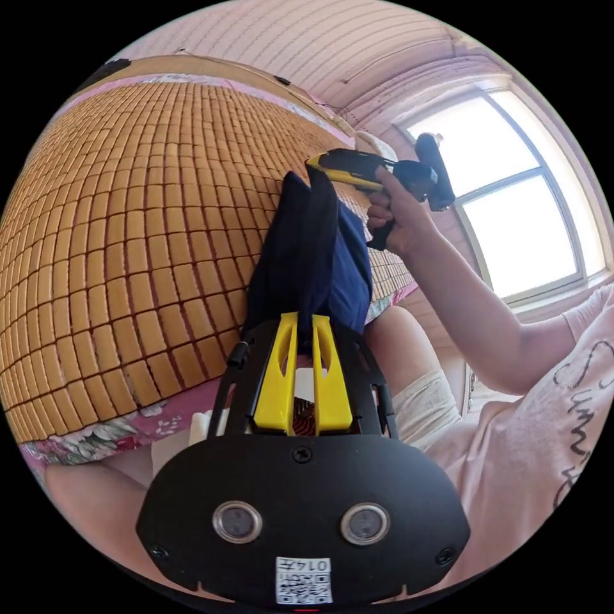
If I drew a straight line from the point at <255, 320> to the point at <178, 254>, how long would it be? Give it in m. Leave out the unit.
0.116

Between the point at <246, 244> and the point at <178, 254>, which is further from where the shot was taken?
point at <246, 244>

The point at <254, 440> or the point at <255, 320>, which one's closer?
point at <254, 440>

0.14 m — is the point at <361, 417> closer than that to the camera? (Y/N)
Y.

